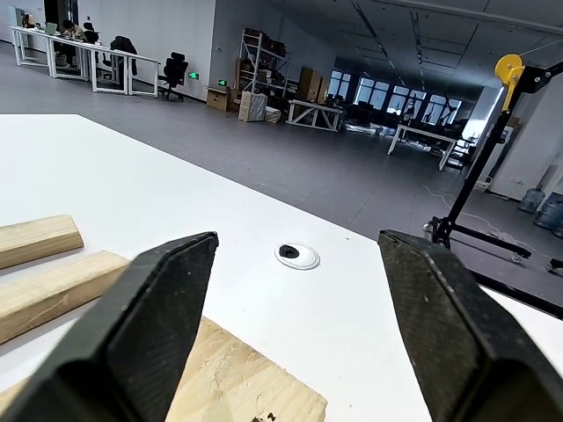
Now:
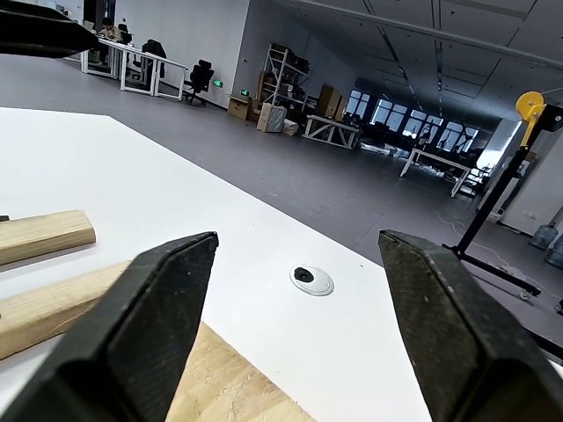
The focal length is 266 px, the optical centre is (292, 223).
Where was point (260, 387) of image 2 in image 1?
[244, 356]
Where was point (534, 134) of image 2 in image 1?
[515, 97]
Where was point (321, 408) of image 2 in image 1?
[310, 373]
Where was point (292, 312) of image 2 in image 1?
[278, 287]
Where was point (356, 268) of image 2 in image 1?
[342, 241]
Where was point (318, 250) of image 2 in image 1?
[303, 227]
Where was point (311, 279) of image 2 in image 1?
[297, 254]
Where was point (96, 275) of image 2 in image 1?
[70, 268]
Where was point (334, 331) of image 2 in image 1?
[321, 302]
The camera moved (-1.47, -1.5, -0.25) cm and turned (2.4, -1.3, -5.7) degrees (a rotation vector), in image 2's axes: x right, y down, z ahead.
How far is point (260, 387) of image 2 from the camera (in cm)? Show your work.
Match in image 1: (244, 356)
Lens distortion: small
With the camera's turn undone = (244, 356) rotated by (-2.4, 1.3, 5.7) degrees = (235, 364)
Parallax in x = 235 - 260 = -25 px
Pixels from centre = 235 - 292 = -57 px
Depth = (focal length * move right - pixels from centre * move ahead) / parallax = (266 * (-1.47) - (-57) * (-0.25)) / (-25) = (-391.02 - 14.25) / (-25) = -405.27 / (-25) = 16.2 cm
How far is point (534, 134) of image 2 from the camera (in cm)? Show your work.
Match in image 1: (515, 97)
Lens distortion: small
With the camera's turn undone = (515, 97) rotated by (-2.4, 1.3, 5.7) degrees = (533, 131)
Parallax in y = 131 - 134 = -3 px, too small to triangulate
Estimated depth ~ 144.6 cm
